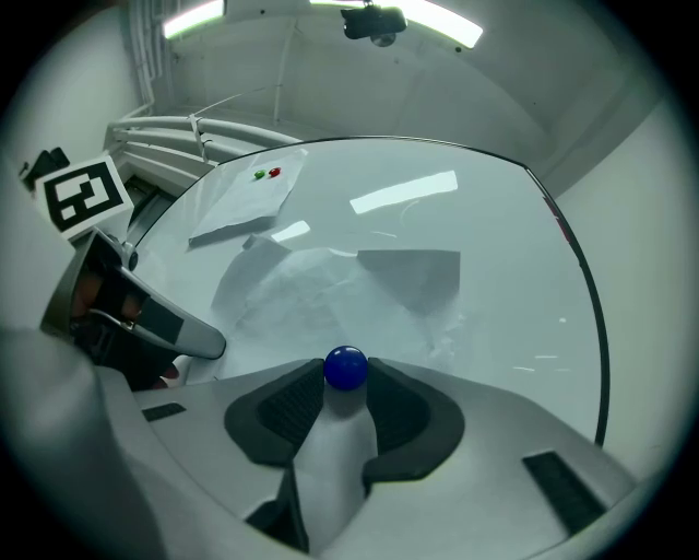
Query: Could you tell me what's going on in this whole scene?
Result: A grey gripper with black-padded jaws is holding a shiny blue ball-shaped object in front of a glossy white surface with white paper on it. Small green and red objects sit on the paper towards the upper left, and a second grey device with a black-and-white square marker is at the left. Bright ceiling lights reflect off the white surface.
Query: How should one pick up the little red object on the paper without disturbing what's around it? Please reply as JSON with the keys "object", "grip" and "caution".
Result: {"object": "small red object on the white paper", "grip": "pinch it gently from its sides with the fingertips", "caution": "avoid knocking the green object beside it or tearing the paper"}
Query: I'm trying to figure out if pixel <224, 315> or pixel <303, 399> is closer to the camera. Which?
Result: Pixel <303, 399>
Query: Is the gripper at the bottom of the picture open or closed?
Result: It is closed on an object held between its jaw tips.
Query: The sheet located at <328, 290> is less than 8 inches from camera, true?
Result: Yes
